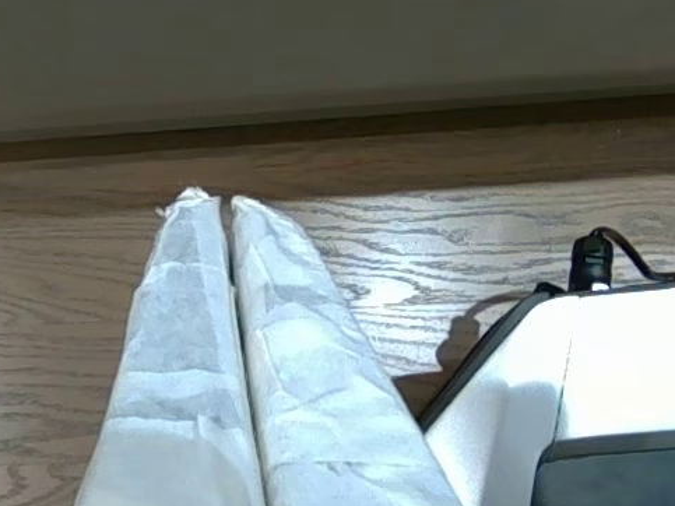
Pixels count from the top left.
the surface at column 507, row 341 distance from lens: 62 centimetres
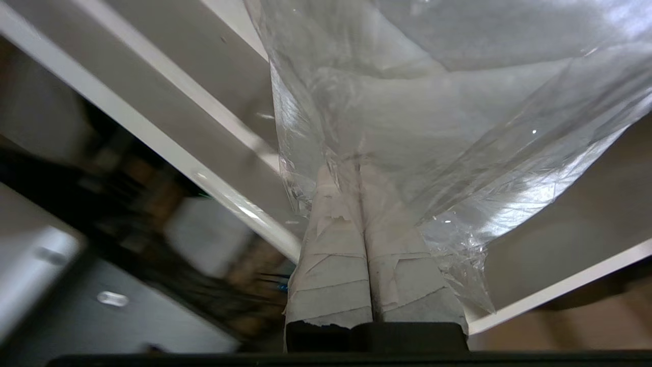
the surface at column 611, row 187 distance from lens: 34 centimetres
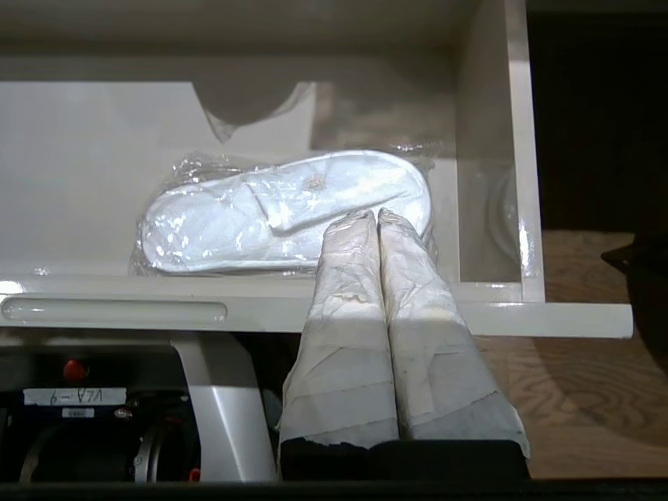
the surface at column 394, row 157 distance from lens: 43 centimetres
